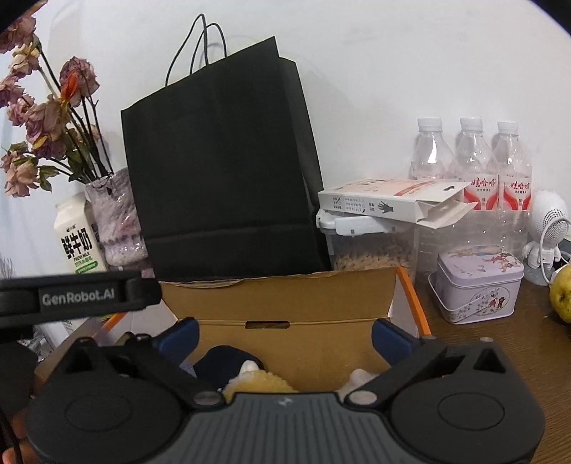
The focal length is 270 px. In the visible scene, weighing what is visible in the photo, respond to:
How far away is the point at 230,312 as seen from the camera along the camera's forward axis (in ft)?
1.119

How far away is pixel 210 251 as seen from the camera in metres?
0.332

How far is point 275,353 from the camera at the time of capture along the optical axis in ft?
0.945

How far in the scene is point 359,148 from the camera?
0.339 meters

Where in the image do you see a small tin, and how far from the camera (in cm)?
[478,285], 23.1 cm

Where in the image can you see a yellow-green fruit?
[562,296]

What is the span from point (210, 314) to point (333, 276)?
179 millimetres

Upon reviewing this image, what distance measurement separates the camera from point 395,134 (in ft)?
1.037

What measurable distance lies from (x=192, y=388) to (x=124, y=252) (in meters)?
0.389

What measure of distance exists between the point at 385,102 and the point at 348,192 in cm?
16.0

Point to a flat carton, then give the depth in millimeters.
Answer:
(388,201), 233 millimeters

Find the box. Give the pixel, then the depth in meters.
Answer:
(278, 296), 0.313 meters

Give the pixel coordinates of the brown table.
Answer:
[535, 349]

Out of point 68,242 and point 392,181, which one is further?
point 68,242

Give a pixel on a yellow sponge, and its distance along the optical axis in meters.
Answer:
(257, 382), 0.144 meters

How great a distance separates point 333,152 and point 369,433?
0.362 metres

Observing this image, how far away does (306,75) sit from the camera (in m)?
0.310

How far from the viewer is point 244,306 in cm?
33.0

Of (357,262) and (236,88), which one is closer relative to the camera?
(236,88)

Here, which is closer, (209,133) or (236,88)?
(236,88)

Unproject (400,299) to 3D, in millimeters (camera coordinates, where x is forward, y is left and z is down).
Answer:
(252, -116, 43)

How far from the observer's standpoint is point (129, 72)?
1.164 feet

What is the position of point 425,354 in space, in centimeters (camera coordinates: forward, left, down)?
(7.4, -4.5, 3.2)
